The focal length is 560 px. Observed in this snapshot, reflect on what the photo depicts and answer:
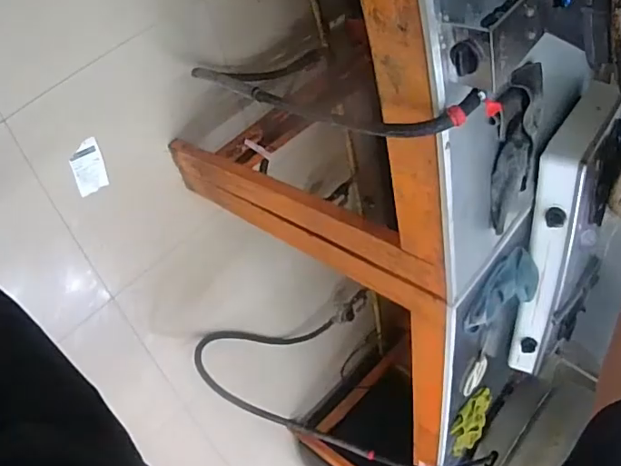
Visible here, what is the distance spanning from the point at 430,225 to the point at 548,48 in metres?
0.430

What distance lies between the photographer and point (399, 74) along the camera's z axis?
713mm

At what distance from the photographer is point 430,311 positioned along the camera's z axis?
103.2cm

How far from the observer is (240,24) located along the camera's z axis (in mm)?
1422

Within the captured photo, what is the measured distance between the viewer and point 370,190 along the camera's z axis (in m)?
2.110

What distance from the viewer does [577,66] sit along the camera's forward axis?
1.095 m

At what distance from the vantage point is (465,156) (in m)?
0.808

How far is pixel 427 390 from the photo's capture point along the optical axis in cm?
121.4

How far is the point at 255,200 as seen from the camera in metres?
1.241

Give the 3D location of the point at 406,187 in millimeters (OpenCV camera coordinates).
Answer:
(151, -70, 869)

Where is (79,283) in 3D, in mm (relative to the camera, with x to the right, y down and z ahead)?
(-584, 130, 1340)

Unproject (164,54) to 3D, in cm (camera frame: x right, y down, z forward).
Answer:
(-35.0, -44.2, 130.3)

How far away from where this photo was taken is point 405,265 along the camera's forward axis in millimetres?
987
